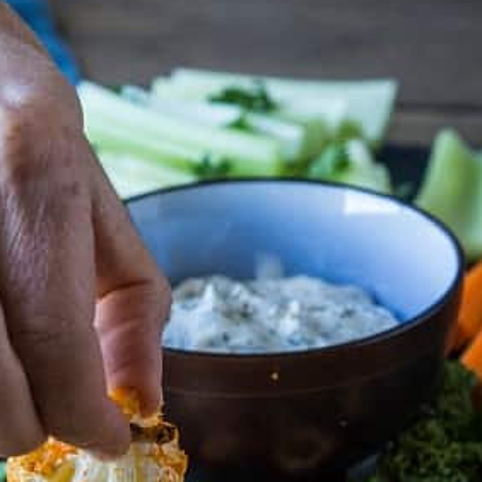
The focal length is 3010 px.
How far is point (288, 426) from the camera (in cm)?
92.8
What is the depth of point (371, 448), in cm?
94.9
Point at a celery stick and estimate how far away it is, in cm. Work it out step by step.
Position in the image: (299, 98)
Edges: (156, 82), (392, 113)
Apparent span = √((392 − 156)² + (113 − 82)²) = 238 px
Real span ≈ 9.6 cm
Depth = focal length × real span ÷ apparent span = 3010 × 9.6 ÷ 238 = 121.4 cm
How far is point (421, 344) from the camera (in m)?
0.941
